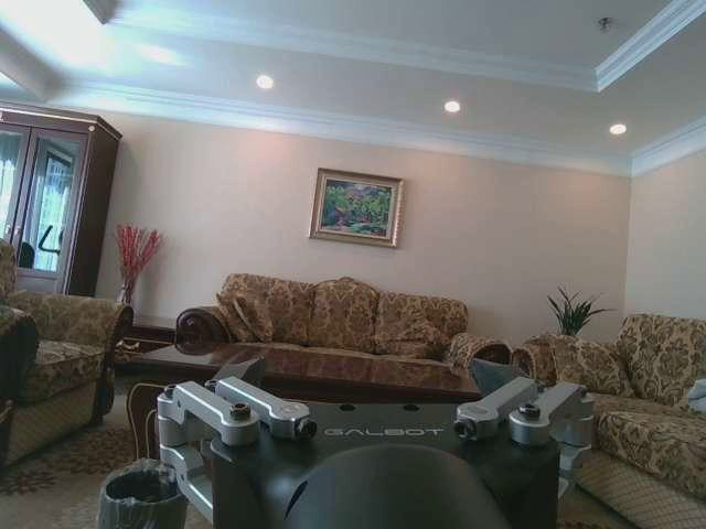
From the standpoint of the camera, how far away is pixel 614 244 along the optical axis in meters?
3.981

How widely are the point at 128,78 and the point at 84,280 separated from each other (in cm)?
175.2

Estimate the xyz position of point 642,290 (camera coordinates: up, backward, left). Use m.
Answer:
(-0.202, -3.754, -2.580)

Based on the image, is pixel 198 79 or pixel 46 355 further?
pixel 198 79

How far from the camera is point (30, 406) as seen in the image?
5.601 feet

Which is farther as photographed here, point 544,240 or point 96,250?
point 544,240

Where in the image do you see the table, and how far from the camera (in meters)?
(299, 380), 1.690 meters

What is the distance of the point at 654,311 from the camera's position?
138.57 inches

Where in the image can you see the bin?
(141,499)

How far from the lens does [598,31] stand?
2.627m

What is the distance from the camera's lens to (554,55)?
9.513 ft

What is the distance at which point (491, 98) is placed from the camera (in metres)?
3.332

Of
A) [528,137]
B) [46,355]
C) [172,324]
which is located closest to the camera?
[46,355]

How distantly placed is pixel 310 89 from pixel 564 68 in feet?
6.224

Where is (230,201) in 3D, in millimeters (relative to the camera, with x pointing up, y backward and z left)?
(587, -3820, 1043)

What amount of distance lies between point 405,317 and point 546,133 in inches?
82.48

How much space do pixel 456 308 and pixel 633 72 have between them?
2.032m

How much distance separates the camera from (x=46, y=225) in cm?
339.1

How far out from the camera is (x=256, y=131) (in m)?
3.881
